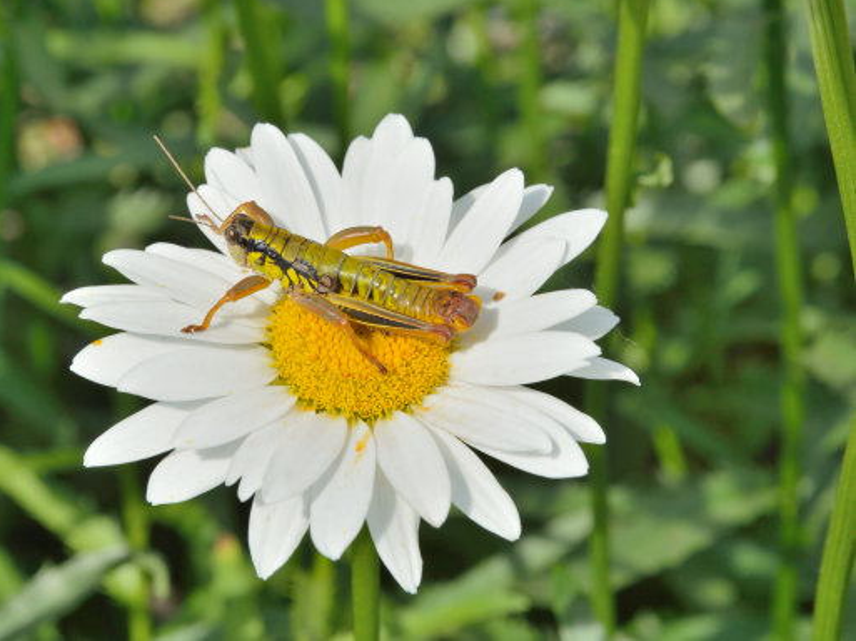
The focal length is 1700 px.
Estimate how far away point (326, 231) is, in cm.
20.7
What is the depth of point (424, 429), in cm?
18.3
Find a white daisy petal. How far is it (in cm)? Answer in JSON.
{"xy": [174, 321], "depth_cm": 18.9}
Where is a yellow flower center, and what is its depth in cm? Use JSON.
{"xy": [347, 366], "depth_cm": 19.1}
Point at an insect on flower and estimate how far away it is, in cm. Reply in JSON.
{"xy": [341, 277], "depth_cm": 19.6}
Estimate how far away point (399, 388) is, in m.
0.190
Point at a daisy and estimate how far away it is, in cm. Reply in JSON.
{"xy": [324, 386], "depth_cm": 19.0}
